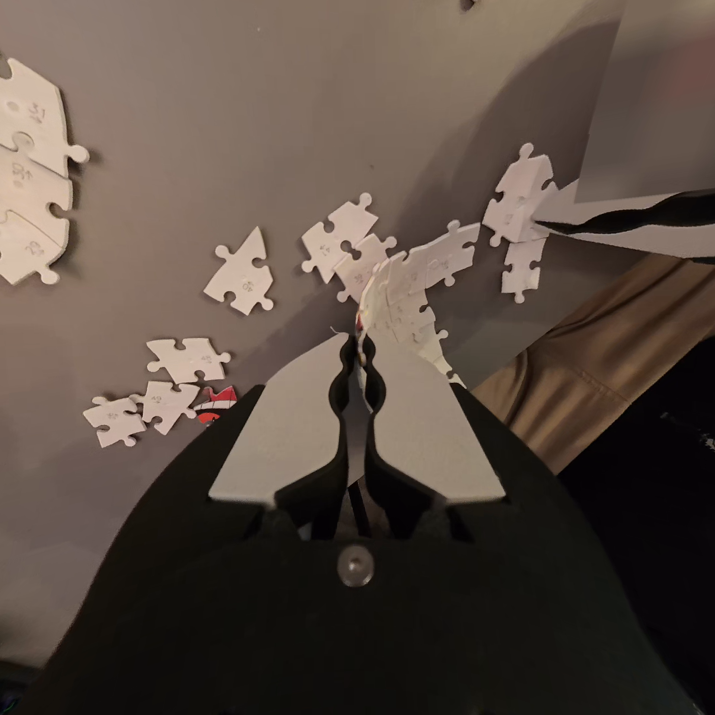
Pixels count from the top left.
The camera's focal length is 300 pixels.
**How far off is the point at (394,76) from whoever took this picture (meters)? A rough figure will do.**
0.12 meters

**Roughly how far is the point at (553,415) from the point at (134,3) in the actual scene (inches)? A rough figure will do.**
15 inches

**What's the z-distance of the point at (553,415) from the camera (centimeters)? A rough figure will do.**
30 centimeters

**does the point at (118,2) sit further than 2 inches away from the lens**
yes

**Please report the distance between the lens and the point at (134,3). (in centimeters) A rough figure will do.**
10 centimeters

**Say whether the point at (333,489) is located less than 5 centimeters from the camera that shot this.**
no

